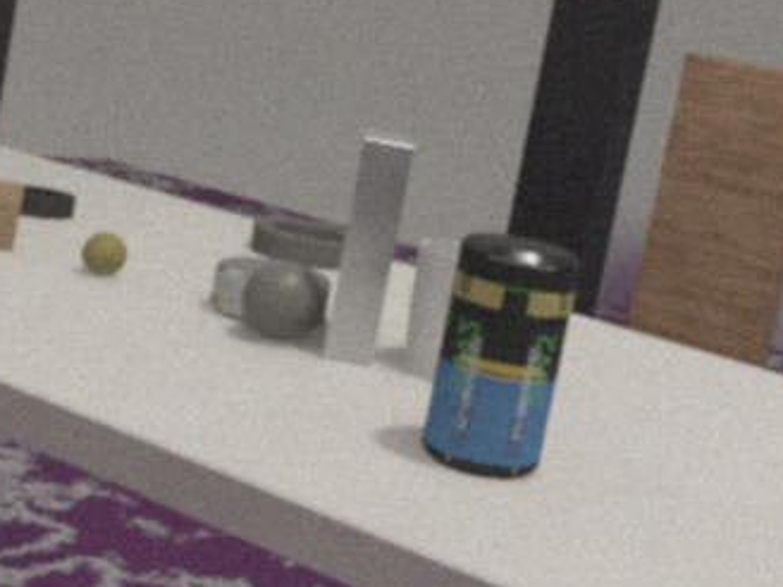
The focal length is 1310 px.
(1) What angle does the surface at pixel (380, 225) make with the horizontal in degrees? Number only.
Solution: 90
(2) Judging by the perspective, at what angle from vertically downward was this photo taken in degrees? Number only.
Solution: 79
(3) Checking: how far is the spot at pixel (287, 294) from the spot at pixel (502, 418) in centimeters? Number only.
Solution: 24
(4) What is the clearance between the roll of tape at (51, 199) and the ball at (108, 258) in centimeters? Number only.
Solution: 19
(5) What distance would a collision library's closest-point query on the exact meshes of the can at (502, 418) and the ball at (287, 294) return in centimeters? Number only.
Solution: 17
